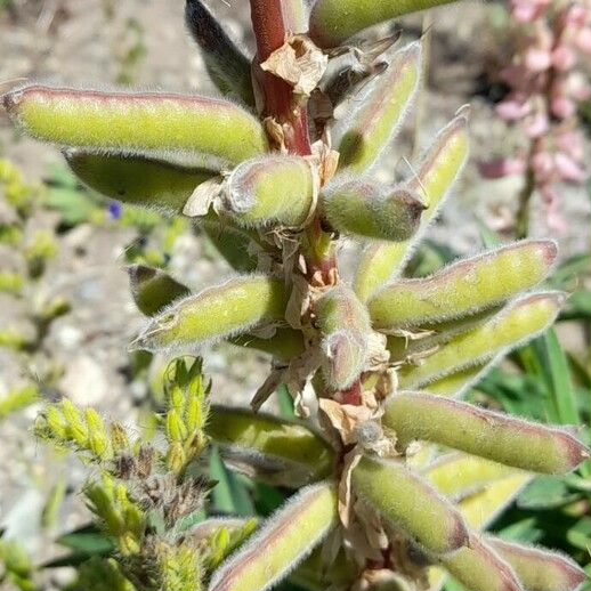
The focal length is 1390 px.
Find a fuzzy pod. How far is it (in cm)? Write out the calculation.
Location: (484, 432)
Endpoints: (386, 407), (587, 458)
Apparent size = sqrt((587 - 386)^2 + (458 - 407)^2) = 207 px
Physical size: about 4.0 cm
Depth = focal length * physical size / apparent size = 1390 * 4.0 / 207 = 26.9 cm
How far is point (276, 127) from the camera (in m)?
0.256
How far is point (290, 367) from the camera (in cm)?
27.4
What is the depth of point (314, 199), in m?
0.256
